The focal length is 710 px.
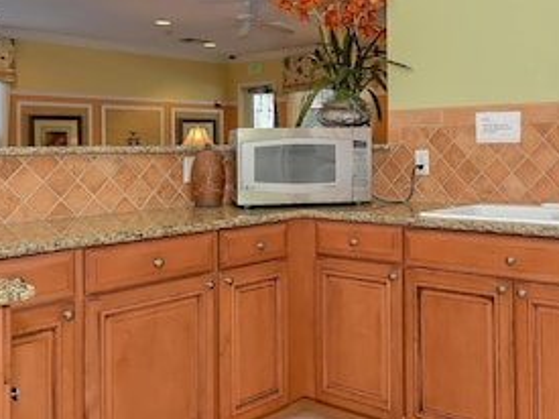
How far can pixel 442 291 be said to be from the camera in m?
2.33

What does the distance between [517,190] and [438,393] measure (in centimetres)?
89

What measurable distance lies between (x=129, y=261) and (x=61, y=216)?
489mm

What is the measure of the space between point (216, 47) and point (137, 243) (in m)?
7.82

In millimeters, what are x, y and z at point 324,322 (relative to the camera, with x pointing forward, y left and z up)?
(2703, -177, -436)

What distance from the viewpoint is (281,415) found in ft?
9.06

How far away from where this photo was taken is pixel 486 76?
112 inches

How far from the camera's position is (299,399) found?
279cm

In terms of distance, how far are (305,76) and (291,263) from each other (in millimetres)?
6829

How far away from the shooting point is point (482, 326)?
223cm

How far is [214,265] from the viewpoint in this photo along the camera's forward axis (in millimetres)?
2437

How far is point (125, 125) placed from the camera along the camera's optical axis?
381 inches

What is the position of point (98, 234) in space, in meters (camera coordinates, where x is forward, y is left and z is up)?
(2.13, 0.52, -0.08)

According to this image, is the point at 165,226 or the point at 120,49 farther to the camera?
the point at 120,49

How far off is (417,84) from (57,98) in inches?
268

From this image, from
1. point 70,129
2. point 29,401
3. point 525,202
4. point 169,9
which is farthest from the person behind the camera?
point 70,129

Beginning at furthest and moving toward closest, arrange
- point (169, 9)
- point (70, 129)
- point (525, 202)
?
1. point (70, 129)
2. point (169, 9)
3. point (525, 202)

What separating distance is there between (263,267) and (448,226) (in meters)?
0.71

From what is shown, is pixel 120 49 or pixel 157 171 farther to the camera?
pixel 120 49

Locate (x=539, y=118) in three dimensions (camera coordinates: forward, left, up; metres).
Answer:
(2.67, -1.01, 0.35)

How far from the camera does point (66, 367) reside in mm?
2056

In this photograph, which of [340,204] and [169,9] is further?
[169,9]

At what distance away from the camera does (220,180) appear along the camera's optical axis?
9.50 feet
